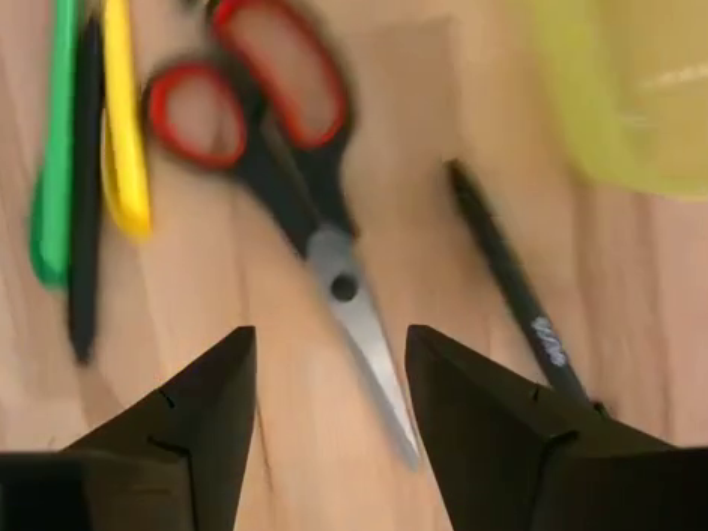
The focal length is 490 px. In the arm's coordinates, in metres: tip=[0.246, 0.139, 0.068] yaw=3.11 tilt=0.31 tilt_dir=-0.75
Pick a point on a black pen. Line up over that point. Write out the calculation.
Black pen: at (516, 286)
Going straight down, the gripper lands at: (375, 288)
Error right in the image ≈ 0.049 m
Error up in the image ≈ 0.004 m
Image right, in the arm's axes = (cos(yaw), sin(yaw)) = (cos(3.11), sin(3.11)) = (-1.000, 0.032)
Image up, in the arm's axes = (-sin(yaw), cos(yaw)) = (-0.032, -1.000)
Move = error right · image right + error up · image up = 0.049 · (-1.000, 0.032) + 0.004 · (-0.032, -1.000) = (-0.049, -0.002) m
Target = tip + move = (0.246, 0.139) + (-0.049, -0.002) = (0.197, 0.137) m
Length of the move = √((-0.049)² + (-0.002)²) = 0.049 m
Already lined up (within 0.02 m)? 0.049 ≥ 0.02, so no
